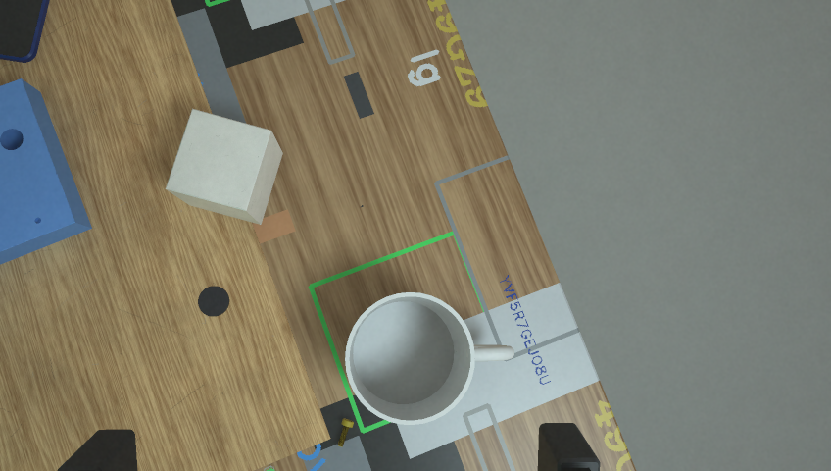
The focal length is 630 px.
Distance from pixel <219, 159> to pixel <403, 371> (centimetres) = 22.4
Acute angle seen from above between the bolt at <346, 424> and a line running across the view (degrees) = 72
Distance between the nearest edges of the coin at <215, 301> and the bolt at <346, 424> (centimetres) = 13.2
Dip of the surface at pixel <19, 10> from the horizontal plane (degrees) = 0
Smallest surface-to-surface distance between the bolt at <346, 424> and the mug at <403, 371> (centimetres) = 2.4
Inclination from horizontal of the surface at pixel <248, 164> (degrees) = 0
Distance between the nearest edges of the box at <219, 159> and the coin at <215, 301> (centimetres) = 5.9
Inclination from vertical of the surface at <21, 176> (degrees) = 90
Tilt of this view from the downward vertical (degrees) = 9
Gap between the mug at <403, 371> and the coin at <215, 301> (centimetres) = 10.5
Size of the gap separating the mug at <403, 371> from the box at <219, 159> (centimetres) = 11.6
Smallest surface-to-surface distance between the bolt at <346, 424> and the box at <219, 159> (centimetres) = 17.5
